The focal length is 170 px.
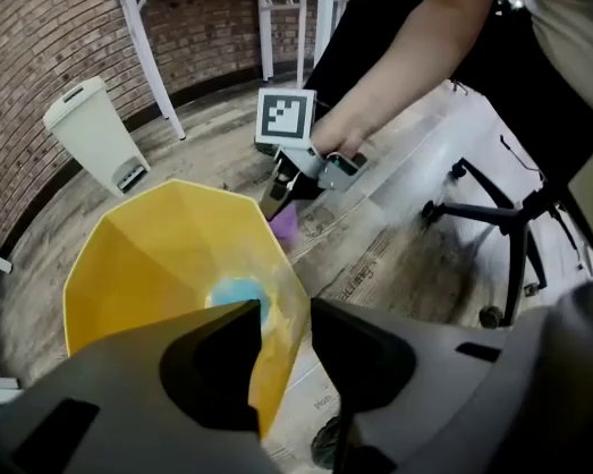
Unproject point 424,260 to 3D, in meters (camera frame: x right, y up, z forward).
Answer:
(0.364, -0.073, 0.430)

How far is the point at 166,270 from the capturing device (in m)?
0.144

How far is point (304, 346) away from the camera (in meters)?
0.338

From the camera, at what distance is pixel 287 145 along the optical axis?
7.04 inches

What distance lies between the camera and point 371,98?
159mm

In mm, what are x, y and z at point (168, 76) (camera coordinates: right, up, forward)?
(-731, 910, 573)

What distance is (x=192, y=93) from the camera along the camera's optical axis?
0.745 m

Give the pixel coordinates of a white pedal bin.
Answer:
(94, 138)

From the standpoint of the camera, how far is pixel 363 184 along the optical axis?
52.9 cm

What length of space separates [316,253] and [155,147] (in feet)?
2.725

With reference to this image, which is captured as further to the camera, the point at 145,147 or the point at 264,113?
the point at 145,147

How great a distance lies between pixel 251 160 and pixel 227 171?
0.094m

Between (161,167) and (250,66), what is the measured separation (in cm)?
100.9

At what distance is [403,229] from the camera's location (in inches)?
18.38

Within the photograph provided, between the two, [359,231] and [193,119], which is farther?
[193,119]

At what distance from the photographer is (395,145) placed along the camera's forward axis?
0.641 metres

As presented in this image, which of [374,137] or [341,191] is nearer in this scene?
[341,191]

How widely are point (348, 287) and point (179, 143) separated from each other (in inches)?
33.22
